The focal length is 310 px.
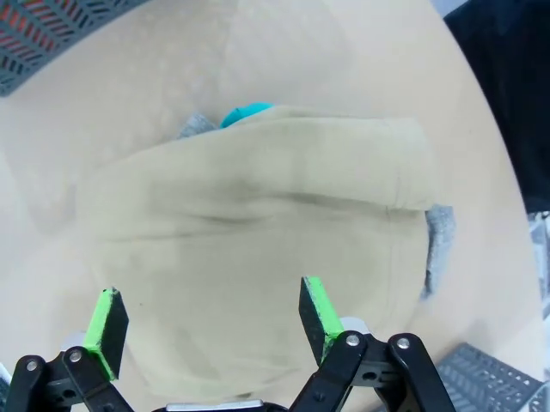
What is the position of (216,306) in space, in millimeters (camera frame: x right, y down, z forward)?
(-35, 57, 181)

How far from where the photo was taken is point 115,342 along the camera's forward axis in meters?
0.11

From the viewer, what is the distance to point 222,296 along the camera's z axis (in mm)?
180

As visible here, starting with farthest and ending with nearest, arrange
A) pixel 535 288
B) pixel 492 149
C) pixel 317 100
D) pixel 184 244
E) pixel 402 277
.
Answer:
pixel 535 288, pixel 492 149, pixel 317 100, pixel 402 277, pixel 184 244

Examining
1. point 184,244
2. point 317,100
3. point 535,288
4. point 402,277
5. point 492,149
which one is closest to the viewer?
point 184,244

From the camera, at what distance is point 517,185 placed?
270 millimetres

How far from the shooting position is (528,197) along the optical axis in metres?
0.32

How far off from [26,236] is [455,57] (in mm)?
429

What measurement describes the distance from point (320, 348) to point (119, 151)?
0.651 feet

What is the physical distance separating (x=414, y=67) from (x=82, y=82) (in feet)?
0.93

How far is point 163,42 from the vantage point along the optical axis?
210 mm

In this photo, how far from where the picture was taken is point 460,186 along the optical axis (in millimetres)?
257

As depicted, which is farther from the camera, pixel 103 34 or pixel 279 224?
pixel 103 34

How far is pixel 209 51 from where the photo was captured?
0.22m

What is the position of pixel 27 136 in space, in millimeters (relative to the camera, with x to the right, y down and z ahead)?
(-210, -65, 199)

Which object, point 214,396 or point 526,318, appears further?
point 526,318

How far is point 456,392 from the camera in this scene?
23.0 centimetres

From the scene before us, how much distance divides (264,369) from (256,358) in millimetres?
11

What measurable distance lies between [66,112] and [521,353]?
58.7 centimetres

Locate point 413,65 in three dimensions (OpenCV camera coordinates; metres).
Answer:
(0.124, -0.133, 0.240)

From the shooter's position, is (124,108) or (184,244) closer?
(184,244)

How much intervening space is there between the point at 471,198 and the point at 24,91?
1.391 feet

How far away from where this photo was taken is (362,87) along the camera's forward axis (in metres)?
0.23
